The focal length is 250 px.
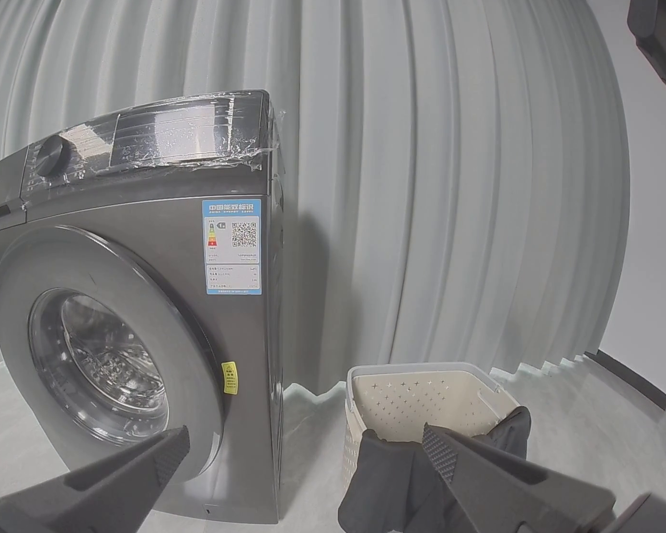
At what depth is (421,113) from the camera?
2.831 feet

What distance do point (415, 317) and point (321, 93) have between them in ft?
2.895

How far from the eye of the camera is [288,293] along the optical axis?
852 millimetres

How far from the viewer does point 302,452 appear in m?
0.658

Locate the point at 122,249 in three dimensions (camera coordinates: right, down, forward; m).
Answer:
(-0.263, -0.032, 0.251)

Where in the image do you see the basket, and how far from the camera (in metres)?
[425,388], 0.628 metres

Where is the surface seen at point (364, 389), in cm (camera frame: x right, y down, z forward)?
(8.9, 31.5, 59.7)

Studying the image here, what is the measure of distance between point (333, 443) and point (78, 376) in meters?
0.766

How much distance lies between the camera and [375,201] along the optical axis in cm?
88.7

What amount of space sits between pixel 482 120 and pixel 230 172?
3.476 feet

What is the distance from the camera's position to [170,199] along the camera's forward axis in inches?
9.81

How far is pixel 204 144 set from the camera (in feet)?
0.789

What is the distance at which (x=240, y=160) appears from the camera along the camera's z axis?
0.249m

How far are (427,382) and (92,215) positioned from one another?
0.795m

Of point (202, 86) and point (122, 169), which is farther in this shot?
point (202, 86)

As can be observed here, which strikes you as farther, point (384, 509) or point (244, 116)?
point (384, 509)

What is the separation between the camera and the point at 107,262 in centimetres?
21.5

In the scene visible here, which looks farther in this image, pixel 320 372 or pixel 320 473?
pixel 320 372
